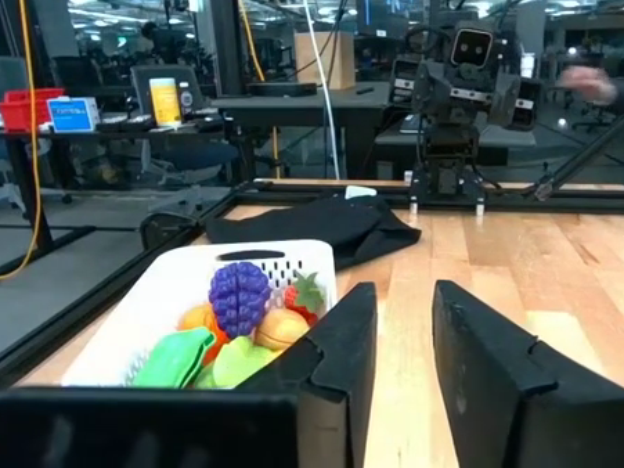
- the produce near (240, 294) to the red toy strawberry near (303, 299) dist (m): 0.055
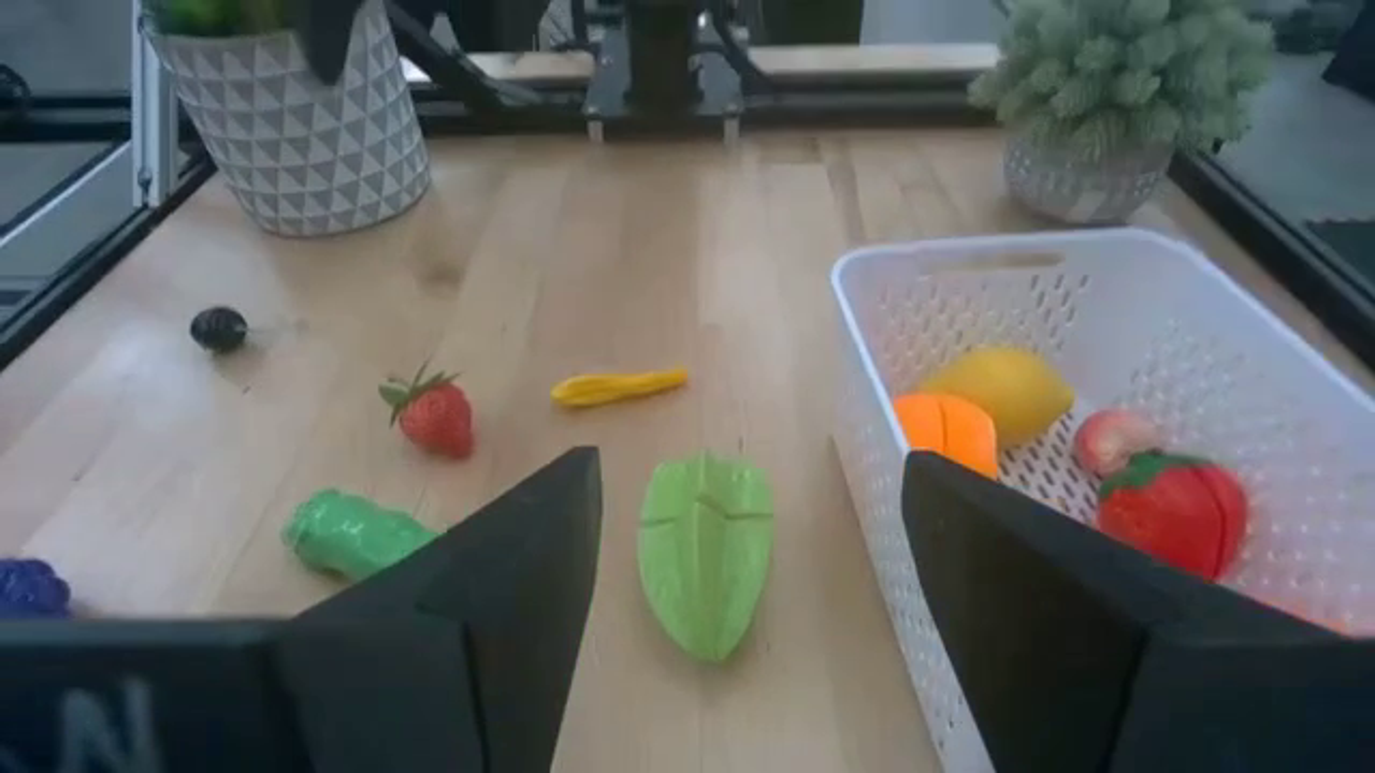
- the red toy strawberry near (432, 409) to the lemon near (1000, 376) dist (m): 0.242
